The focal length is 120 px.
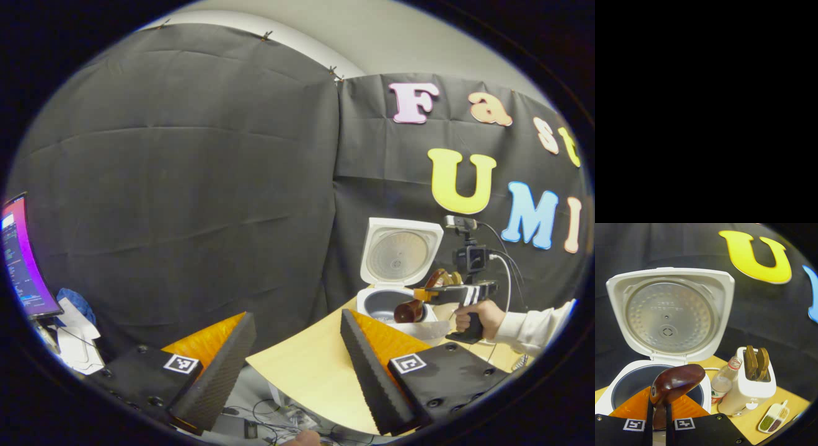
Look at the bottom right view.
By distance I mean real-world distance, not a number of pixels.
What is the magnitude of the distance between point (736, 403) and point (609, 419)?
0.299 m

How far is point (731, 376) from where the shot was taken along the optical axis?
0.852 ft

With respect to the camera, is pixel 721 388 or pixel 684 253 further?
pixel 684 253

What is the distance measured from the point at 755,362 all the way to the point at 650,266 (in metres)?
0.746

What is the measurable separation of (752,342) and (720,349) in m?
0.181

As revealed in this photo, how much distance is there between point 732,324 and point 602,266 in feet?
2.452

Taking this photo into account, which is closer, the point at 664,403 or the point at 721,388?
the point at 664,403

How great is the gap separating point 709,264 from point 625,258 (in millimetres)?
469

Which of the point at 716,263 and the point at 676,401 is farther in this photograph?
the point at 716,263

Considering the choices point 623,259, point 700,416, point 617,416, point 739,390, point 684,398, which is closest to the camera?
point 617,416

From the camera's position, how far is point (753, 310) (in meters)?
0.480

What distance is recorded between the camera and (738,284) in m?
0.466

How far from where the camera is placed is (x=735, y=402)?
10.16 inches

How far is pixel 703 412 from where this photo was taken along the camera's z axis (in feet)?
0.275

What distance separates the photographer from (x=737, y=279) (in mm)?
456

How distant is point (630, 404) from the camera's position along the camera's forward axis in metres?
0.071

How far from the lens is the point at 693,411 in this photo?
3.32 inches

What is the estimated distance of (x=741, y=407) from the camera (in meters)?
0.256

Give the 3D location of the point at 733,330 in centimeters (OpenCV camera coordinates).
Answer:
(13.1, -2.0, 55.8)

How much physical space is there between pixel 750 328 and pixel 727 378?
32.8 cm

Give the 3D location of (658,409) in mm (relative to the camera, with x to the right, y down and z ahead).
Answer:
(-35, 76, 79)

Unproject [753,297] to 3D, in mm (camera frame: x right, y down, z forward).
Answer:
(218, -172, 460)

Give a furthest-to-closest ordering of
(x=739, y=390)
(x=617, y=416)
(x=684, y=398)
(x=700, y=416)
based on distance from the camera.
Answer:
1. (x=739, y=390)
2. (x=684, y=398)
3. (x=700, y=416)
4. (x=617, y=416)
